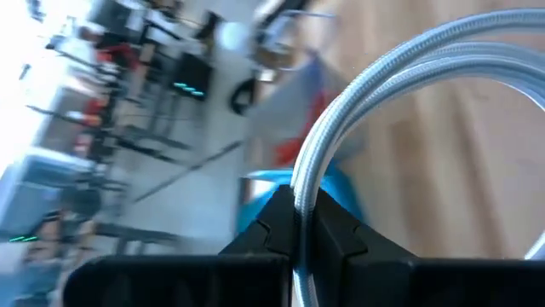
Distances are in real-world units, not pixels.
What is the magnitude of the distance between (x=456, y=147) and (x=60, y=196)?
3335 mm

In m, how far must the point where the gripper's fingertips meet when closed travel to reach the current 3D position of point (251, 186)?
0.476

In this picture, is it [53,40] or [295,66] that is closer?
[295,66]

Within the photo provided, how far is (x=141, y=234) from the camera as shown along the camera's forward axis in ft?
9.308

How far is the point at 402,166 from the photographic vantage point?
13.39 inches

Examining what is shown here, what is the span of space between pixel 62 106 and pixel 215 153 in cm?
170.5

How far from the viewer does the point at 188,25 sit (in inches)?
158.49

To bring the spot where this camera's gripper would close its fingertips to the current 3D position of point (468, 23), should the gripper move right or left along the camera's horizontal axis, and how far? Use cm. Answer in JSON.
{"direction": "right", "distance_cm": 5.2}

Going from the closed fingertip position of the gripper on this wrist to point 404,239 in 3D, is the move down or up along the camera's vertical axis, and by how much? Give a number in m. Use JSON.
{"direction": "down", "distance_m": 0.075}

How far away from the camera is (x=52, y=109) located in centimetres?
284.1

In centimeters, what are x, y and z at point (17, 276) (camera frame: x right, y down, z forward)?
(-221.6, 104.2, 235.9)

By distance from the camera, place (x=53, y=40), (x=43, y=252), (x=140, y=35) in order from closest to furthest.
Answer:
(x=43, y=252) → (x=53, y=40) → (x=140, y=35)

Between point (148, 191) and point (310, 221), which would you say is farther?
point (148, 191)

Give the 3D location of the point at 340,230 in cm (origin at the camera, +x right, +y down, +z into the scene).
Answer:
(1.7, 1.9, 7.0)

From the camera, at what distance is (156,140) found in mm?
3366

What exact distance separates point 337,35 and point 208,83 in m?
3.513

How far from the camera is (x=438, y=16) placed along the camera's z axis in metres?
0.369

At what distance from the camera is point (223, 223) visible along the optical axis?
7.689 feet

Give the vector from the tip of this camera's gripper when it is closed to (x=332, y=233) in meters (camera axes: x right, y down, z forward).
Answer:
(0.004, 0.000, -0.041)

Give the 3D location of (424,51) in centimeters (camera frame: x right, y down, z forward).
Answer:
(4.8, -3.4, 8.8)

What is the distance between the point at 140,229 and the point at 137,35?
243.3 cm

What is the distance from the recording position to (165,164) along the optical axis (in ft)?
11.010

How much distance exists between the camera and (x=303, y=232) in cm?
8.7

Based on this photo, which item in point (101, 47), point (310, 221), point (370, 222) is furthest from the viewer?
point (101, 47)

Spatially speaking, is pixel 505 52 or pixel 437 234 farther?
pixel 437 234

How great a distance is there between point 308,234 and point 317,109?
34.9 cm

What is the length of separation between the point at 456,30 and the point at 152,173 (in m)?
3.499
